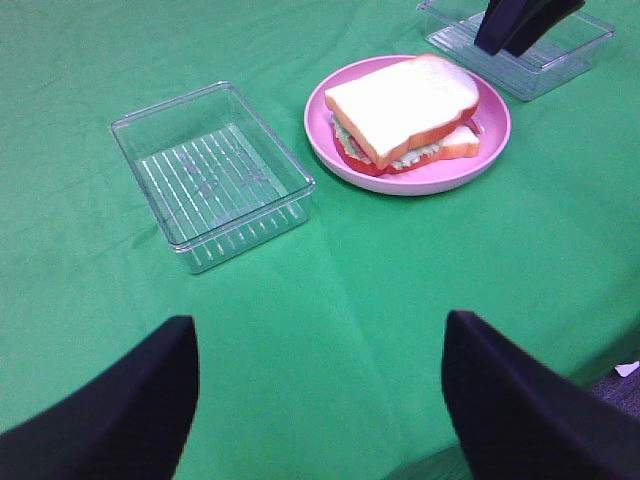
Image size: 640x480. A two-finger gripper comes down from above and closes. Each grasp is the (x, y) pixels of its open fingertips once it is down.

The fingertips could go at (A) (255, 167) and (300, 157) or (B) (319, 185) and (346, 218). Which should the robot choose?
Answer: A

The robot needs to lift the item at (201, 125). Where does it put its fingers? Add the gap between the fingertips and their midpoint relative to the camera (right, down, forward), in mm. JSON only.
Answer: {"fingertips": [[237, 141], [273, 128]], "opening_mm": 42, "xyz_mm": [-66, -89, 524]}

